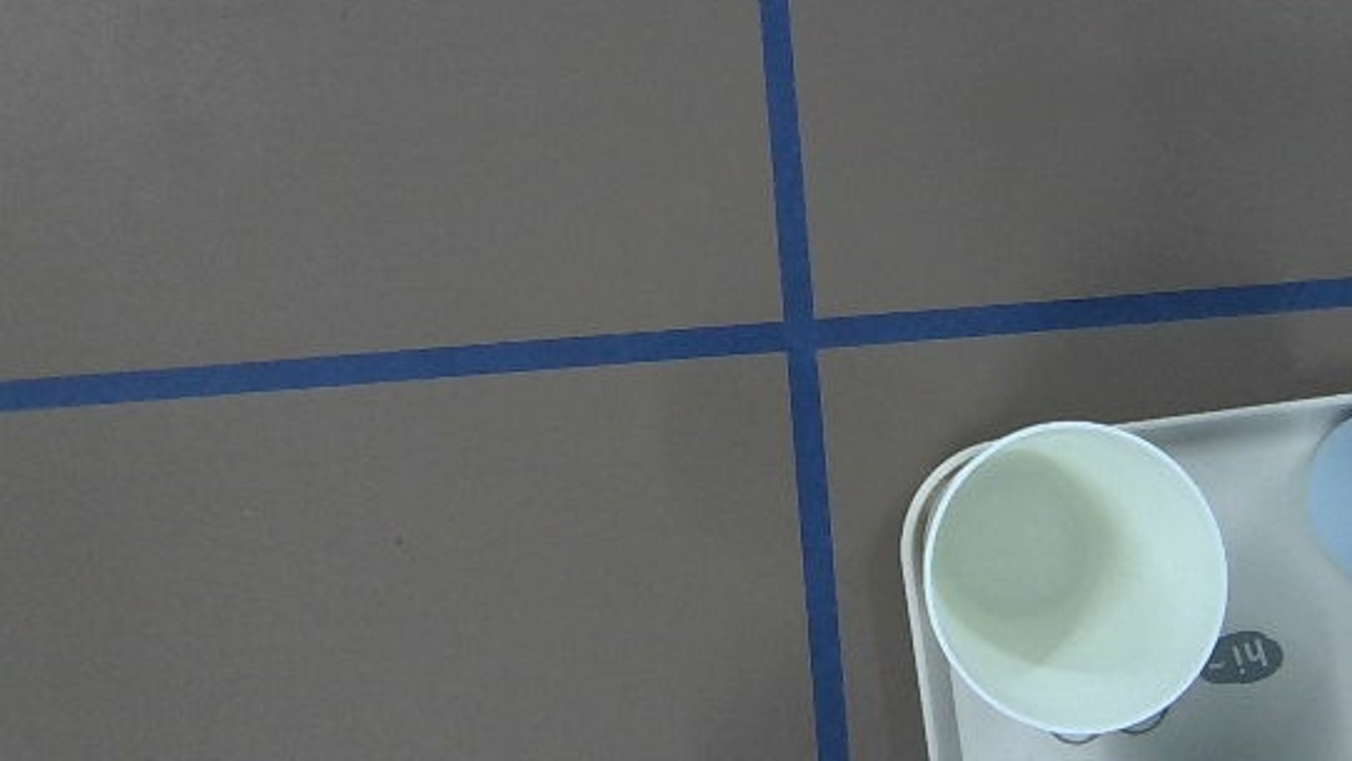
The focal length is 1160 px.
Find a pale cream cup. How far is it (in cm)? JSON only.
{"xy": [1071, 572], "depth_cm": 36.6}
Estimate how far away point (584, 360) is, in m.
0.38
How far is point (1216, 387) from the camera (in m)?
0.38
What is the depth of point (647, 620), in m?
0.37
